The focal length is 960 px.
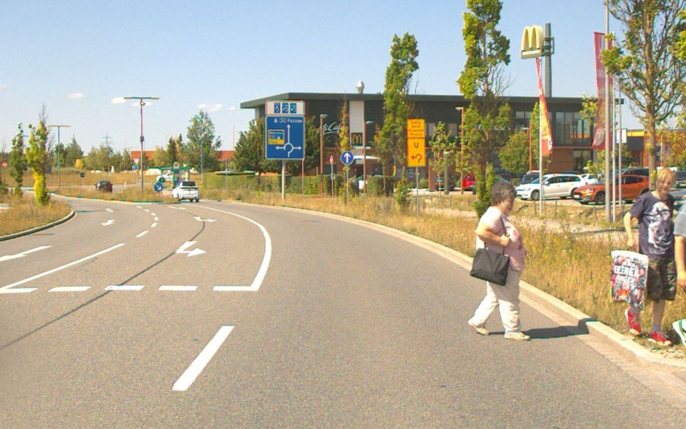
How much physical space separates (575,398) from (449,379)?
99 cm

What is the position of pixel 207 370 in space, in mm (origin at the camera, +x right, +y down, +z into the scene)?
(-1094, 1204, 7823)

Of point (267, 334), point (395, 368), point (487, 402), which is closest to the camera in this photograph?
point (487, 402)

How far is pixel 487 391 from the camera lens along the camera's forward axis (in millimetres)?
7210

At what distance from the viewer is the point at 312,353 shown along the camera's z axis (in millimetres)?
8528

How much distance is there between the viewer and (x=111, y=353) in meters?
8.39

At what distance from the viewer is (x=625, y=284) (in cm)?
927

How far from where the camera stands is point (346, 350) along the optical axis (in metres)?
8.80

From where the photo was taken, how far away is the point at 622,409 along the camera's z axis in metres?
6.57

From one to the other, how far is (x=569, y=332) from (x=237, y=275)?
259 inches

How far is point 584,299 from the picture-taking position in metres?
11.7

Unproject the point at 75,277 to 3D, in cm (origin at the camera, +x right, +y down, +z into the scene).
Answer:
(-419, 94, 1501)

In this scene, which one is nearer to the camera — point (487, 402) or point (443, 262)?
point (487, 402)

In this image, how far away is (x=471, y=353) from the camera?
872 centimetres

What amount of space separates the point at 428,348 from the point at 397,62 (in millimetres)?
25814

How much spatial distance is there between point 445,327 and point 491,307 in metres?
0.62

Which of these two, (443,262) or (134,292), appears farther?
(443,262)

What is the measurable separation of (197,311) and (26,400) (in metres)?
4.55

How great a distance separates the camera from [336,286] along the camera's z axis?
13778 millimetres

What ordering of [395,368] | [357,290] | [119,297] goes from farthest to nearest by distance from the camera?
1. [357,290]
2. [119,297]
3. [395,368]

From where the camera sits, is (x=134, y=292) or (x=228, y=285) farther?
(x=228, y=285)

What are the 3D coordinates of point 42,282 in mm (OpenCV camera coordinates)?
(-4526, 982, 14451)

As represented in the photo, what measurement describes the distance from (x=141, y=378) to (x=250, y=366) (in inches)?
36.4
